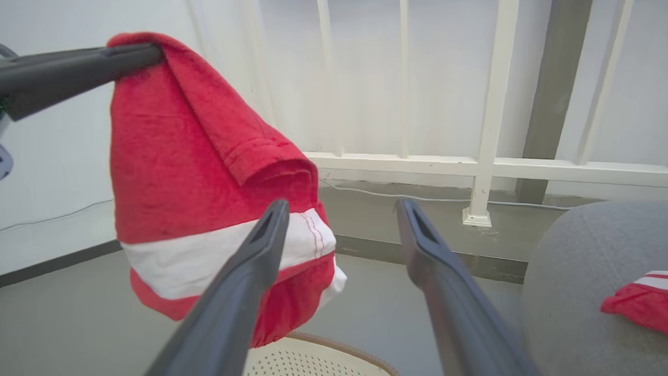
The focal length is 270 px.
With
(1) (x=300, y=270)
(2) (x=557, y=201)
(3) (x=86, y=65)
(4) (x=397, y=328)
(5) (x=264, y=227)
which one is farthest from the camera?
(2) (x=557, y=201)

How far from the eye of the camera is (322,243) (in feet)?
0.63

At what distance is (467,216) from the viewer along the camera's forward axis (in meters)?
0.78

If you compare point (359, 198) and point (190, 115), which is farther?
point (359, 198)

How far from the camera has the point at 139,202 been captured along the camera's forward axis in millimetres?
154

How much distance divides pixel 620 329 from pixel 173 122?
0.42 m

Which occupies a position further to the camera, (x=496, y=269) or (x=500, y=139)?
(x=500, y=139)

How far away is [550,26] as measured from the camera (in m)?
0.67

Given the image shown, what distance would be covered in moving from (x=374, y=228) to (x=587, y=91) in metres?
0.68

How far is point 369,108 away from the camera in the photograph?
0.99 meters

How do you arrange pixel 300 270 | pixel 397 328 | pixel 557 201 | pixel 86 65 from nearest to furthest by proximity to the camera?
pixel 86 65, pixel 300 270, pixel 397 328, pixel 557 201

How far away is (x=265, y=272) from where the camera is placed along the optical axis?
0.09 metres

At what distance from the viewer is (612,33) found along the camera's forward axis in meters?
0.49

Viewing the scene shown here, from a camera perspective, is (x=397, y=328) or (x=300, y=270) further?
(x=397, y=328)

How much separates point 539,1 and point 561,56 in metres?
0.16

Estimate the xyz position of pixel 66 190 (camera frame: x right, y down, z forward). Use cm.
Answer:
(-88.4, 0.9, 85.8)

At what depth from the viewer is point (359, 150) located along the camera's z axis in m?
1.09

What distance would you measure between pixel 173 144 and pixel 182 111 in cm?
2.1

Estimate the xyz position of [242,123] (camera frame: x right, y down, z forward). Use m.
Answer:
(-0.056, -0.039, 0.165)

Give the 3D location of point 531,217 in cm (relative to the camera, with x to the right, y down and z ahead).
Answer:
(56.8, 8.4, 77.2)

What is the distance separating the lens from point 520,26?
0.72 metres

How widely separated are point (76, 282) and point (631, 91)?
1729 mm

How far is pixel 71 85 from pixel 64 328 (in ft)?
3.06
